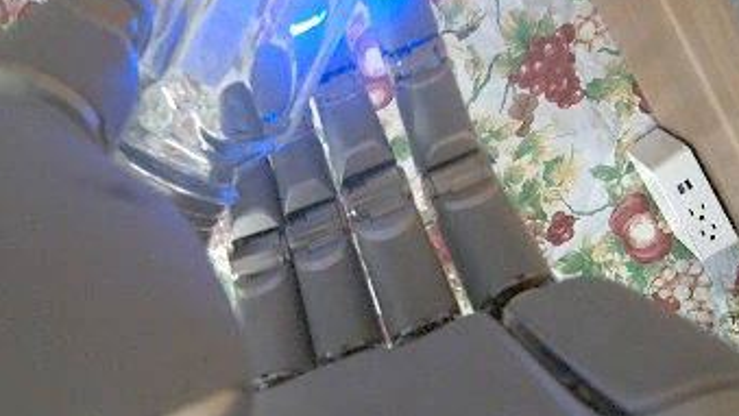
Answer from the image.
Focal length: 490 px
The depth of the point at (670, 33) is 44.5 centimeters.
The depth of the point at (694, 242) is 62.1 centimeters.
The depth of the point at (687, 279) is 68.0 centimeters.
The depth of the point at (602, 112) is 62.0 centimeters.
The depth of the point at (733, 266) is 66.5 centimeters.
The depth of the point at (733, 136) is 45.8 centimeters.
